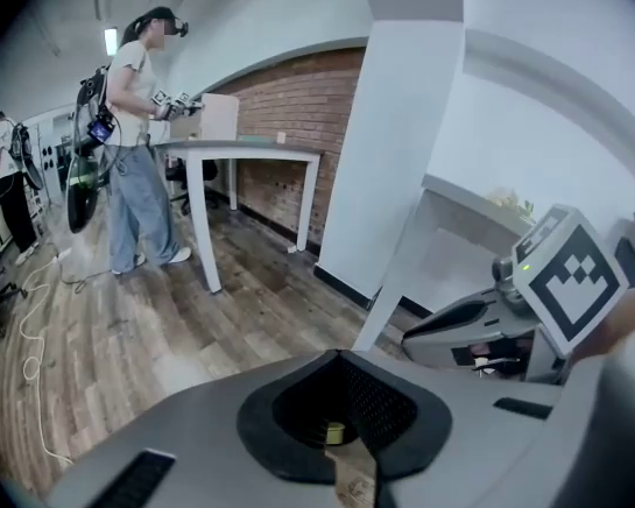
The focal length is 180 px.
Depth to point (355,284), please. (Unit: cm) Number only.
101.5
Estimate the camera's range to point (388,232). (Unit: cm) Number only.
78.6
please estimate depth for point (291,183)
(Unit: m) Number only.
1.344
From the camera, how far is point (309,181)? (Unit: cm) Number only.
115.5
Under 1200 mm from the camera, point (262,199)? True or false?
false
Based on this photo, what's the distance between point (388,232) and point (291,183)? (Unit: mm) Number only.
897
